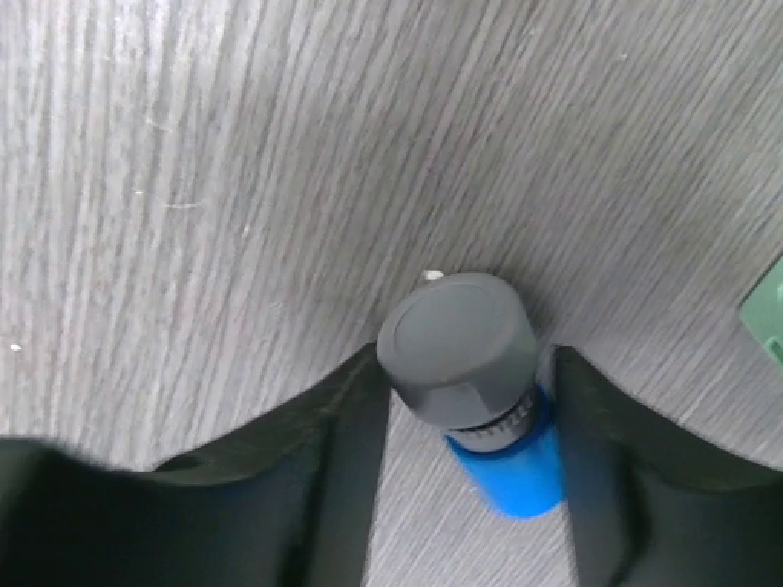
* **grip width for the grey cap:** 30 mm
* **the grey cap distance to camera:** 122 mm
